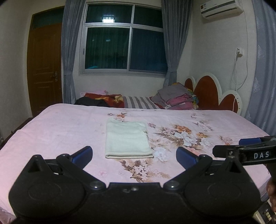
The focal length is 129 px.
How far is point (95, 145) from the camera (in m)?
0.50
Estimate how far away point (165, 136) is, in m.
0.63
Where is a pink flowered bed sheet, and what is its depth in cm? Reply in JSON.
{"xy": [60, 131], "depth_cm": 54.7}
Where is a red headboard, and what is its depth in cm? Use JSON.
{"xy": [207, 91], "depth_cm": 170.2}
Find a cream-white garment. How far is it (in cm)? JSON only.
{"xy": [127, 138], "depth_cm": 52.6}
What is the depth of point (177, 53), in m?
2.11
